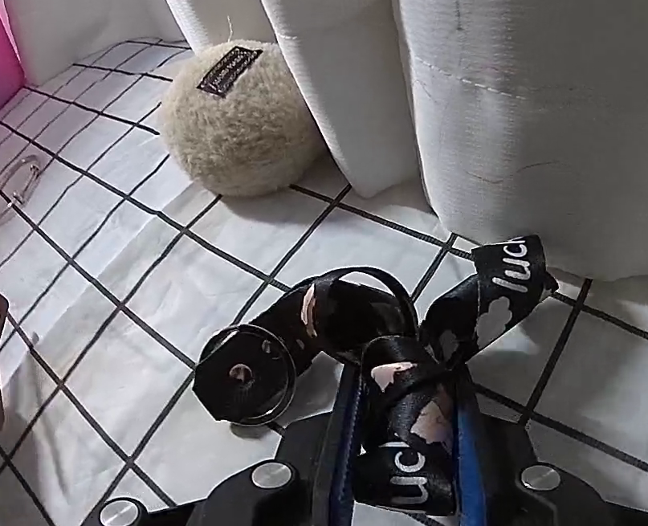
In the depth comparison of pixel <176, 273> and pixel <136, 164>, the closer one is pixel <176, 273>.
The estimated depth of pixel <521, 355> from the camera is 0.130 m.
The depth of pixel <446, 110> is 0.105 m.
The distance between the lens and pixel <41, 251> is 0.212 m.
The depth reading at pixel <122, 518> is 0.067 m.
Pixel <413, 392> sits 0.101 m from the camera.
